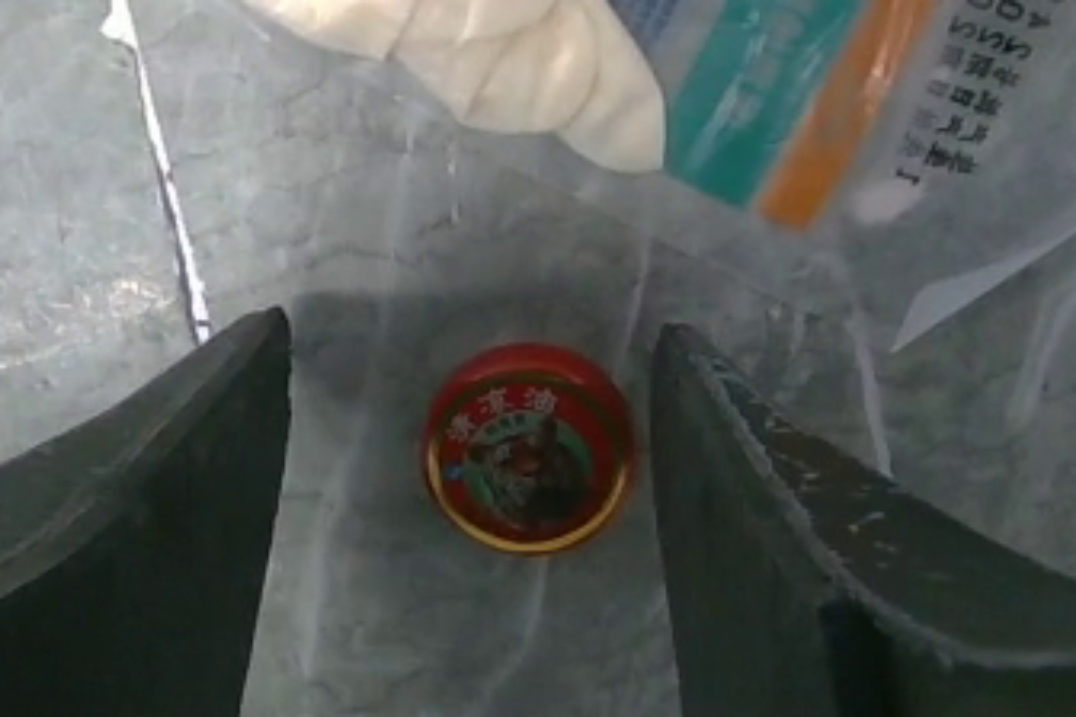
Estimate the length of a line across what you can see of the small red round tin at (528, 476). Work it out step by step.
Physical span ≈ 2.7 cm
Endpoints: (528, 344), (528, 555)
Apparent span = 555 − 344 = 211 px
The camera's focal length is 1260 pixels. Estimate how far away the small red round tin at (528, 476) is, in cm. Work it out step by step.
Depth = focal length × physical span / apparent span = 1260 × 2.7 / 211 = 16.1 cm
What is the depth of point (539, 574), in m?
0.162
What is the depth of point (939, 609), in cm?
6.9
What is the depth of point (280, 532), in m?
0.163
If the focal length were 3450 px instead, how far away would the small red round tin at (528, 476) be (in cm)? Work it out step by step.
Depth = focal length × physical span / apparent span = 3450 × 2.7 / 211 = 44.1 cm
